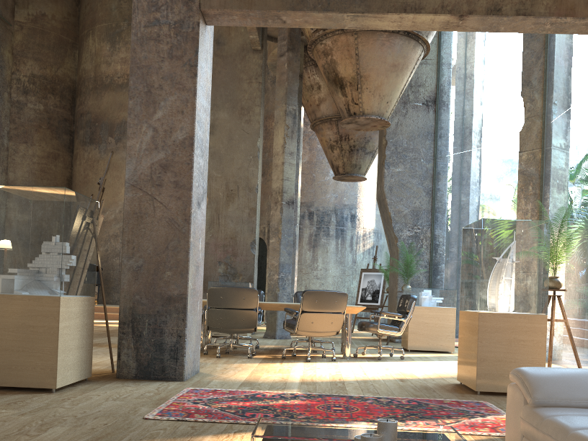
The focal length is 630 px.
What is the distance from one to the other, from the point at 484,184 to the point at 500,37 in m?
20.1

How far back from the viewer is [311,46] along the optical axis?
34.9ft

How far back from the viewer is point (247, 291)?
7.66 m

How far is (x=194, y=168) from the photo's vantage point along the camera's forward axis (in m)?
5.79

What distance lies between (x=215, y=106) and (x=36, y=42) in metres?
10.7

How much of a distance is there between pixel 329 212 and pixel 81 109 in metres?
8.66

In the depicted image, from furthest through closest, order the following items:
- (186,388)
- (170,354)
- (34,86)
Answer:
(34,86) > (170,354) > (186,388)

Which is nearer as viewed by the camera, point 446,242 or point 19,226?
point 19,226

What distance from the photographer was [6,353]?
466 cm

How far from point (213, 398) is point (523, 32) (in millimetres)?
4340

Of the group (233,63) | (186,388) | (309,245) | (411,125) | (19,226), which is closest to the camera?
(186,388)

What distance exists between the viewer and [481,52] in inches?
1166

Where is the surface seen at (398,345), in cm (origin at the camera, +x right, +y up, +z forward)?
(187, -222, 1112)

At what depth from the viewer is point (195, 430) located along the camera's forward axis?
3.53m

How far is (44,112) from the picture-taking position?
815 inches

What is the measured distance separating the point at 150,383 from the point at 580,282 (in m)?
25.5

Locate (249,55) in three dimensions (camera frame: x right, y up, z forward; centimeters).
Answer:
(-88, 328, 1308)

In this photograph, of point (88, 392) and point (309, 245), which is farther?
point (309, 245)

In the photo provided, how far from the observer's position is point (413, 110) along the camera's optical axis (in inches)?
485

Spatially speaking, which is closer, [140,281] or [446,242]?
[140,281]

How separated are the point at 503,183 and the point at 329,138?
2417cm

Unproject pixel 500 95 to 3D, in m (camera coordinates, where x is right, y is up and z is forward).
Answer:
(5.00, 3.00, 15.77)

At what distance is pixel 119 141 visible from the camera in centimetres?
1968
